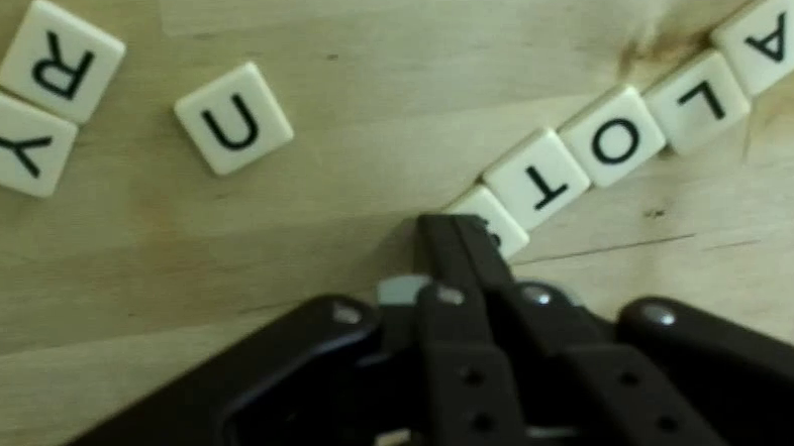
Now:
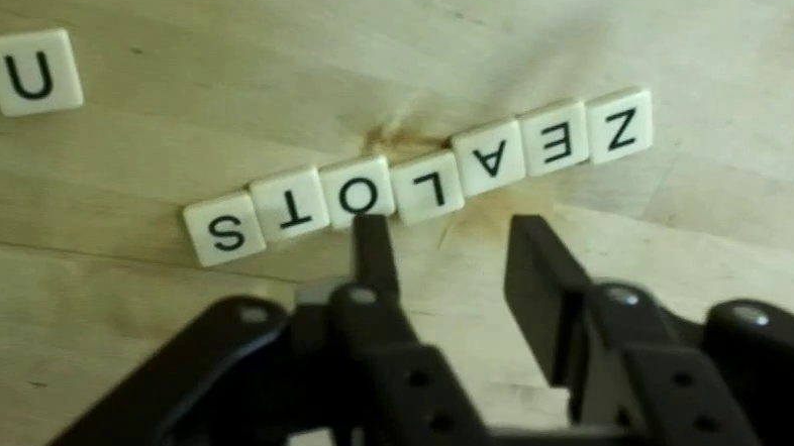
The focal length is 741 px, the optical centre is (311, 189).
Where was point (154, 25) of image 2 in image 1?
[341, 21]
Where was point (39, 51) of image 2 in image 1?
[234, 95]
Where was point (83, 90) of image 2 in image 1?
[289, 120]
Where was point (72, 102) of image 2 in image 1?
[282, 137]
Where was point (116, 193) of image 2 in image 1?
[355, 219]
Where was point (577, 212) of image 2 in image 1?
out of view
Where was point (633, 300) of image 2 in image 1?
on the gripper
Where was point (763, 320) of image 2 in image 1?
on the gripper
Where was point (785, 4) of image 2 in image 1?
out of view
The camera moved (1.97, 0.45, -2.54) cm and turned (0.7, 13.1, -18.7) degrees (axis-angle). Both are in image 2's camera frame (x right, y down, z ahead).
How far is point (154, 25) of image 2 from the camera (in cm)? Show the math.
Same point in image 1: (341, 21)
Lens distortion: small
With the camera's turn undone = (341, 21) rotated by (-0.7, -13.1, 18.7) degrees = (225, 20)
Disparity in x = 225 - 154 = 71 px
Pixels from centre = 225 - 311 = -86 px
Depth = (focal length * move right - pixels from centre * move ahead) / disparity = (741 * 1.97 - (-86) * (-2.54)) / 71 = (1459.77 - 218.44) / 71 = 1241.33 / 71 = 17.5 cm
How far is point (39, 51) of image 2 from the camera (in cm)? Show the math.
Same point in image 1: (234, 95)
Lens distortion: small
With the camera's turn undone = (234, 95) rotated by (-0.7, -13.1, 18.7) degrees = (94, 51)
Disparity in x = 94 - 39 = 55 px
Pixels from centre = 94 - 311 = -217 px
Depth = (focal length * move right - pixels from centre * move ahead) / disparity = (741 * 1.97 - (-217) * (-2.54)) / 55 = (1459.77 - 551.18) / 55 = 908.59 / 55 = 16.5 cm
